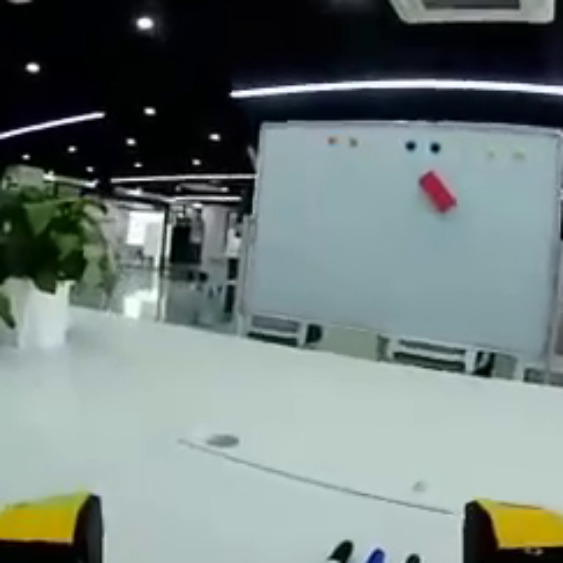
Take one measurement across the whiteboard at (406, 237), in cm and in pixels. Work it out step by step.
Real span ≈ 59.4 cm
Edges: (396, 337), (418, 124)
Span in pixels = √((418 - 396)² + (337 - 124)²) = 214 px
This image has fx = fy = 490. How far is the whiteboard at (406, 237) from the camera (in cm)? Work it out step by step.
Depth = focal length × real span / span in pixels = 490 × 59.4 / 214 = 136.0 cm
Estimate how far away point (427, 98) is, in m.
4.118
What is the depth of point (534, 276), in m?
1.127
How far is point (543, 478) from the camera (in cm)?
44.4
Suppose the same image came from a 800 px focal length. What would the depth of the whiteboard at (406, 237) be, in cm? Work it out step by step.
Depth = focal length × real span / span in pixels = 800 × 59.4 / 214 = 222.1 cm
